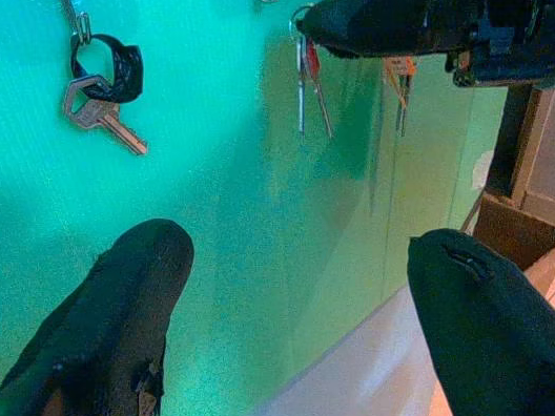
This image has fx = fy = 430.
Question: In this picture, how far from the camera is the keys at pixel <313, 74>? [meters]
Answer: About 0.238 m from the camera.

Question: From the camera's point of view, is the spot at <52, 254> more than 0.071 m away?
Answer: Yep.

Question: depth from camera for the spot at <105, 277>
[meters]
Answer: Estimated at 0.073 m.

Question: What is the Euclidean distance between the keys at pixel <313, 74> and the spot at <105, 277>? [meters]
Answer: The distance is about 0.193 m.

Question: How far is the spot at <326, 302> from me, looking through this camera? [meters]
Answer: 0.343 m, roughly.

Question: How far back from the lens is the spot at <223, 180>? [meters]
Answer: The spot at <223, 180> sits about 0.220 m away.

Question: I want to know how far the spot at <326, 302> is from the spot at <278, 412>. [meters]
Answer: My estimate is 0.106 m.

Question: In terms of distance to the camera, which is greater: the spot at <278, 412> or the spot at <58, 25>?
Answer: The more distant is the spot at <278, 412>.

